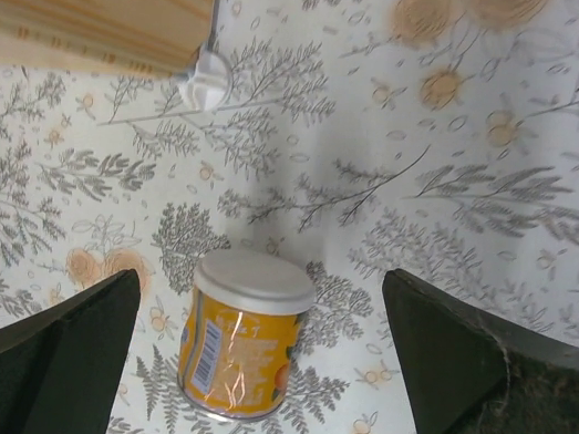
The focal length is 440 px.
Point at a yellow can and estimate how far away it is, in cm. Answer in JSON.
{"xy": [254, 298], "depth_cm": 20.7}
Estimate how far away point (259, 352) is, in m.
0.215
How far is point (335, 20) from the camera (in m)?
0.239
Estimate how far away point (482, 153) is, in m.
0.221
